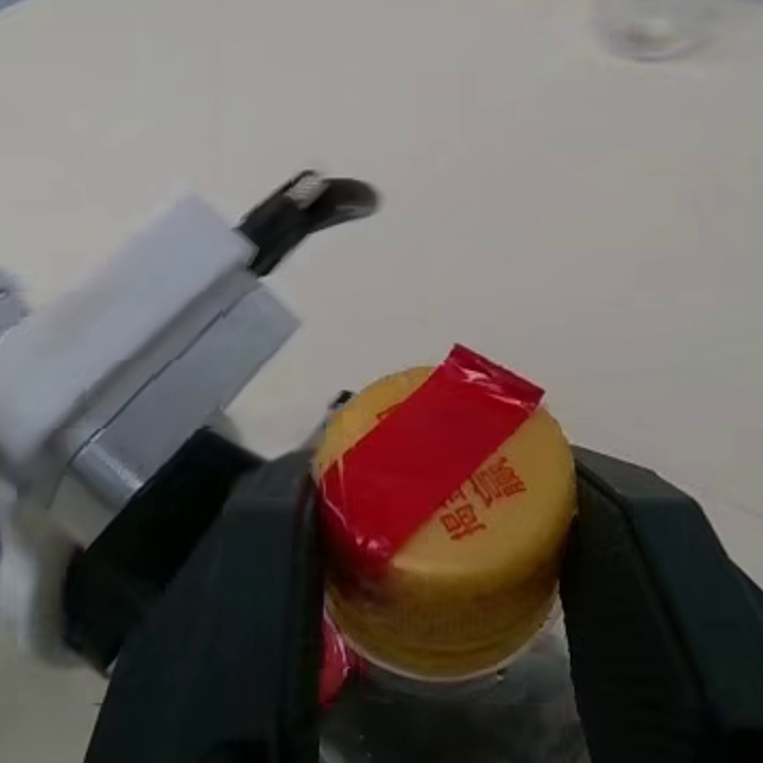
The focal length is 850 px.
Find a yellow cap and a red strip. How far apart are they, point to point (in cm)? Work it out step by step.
Yellow cap: pixel (451, 524), depth ~ 8.7 cm
Red strip: pixel (423, 449), depth ~ 8.6 cm
Gap in the image plane ~ 0.8 cm
Depth gap = 8.7 - 8.6 = 0.1 cm
Straight-line distance = sqrt(gap in the image plane**2 + depth gap**2) = sqrt(0.8**2 + 0.1**2) = 0.8 cm
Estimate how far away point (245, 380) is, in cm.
13.5
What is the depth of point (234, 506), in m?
0.077
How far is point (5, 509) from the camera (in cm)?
14.5
